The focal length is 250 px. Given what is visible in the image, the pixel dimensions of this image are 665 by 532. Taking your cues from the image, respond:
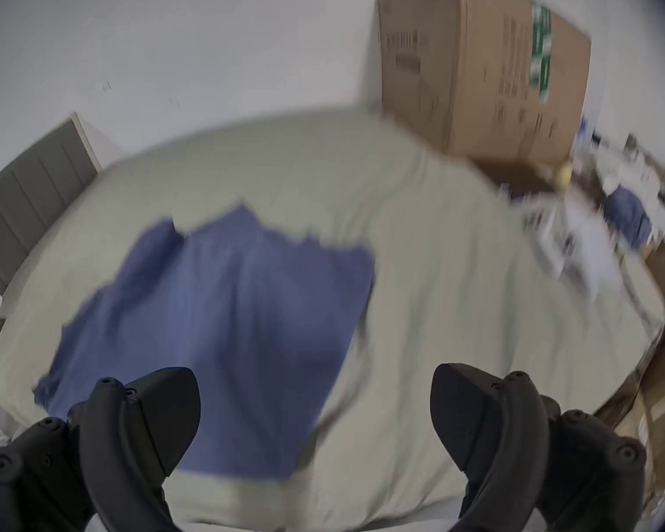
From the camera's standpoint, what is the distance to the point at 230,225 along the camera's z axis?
1.136 feet

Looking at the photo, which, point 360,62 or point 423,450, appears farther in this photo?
point 360,62

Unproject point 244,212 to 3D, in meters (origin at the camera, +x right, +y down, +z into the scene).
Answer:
(-0.142, -0.086, 0.378)

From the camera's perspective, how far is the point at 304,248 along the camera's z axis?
305 mm

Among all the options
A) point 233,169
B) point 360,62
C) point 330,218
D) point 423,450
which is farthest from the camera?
point 360,62

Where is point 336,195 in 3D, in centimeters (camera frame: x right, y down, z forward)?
(0.8, -11.8, 40.8)

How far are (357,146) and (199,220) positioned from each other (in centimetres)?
41.2

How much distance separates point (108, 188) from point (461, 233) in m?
0.99

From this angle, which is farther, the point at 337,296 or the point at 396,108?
the point at 396,108

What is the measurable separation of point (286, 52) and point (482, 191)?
0.90m

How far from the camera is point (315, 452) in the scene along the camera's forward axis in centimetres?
16.8

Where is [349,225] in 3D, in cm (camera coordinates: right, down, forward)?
(2.5, -5.9, 35.4)

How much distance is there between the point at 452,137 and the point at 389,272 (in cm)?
44.1

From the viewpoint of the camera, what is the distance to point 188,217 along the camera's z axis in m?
0.39

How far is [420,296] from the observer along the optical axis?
26.9cm

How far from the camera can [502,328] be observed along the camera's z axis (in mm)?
234

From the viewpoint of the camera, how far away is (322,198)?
0.41 meters

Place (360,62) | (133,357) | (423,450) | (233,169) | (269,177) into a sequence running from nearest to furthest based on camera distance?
(423,450), (133,357), (269,177), (233,169), (360,62)

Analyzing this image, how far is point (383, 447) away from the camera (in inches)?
6.67

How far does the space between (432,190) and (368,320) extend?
11.66 inches

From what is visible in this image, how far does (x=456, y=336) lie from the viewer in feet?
0.77

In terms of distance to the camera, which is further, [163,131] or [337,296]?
[163,131]

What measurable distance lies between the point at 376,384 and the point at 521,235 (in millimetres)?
342
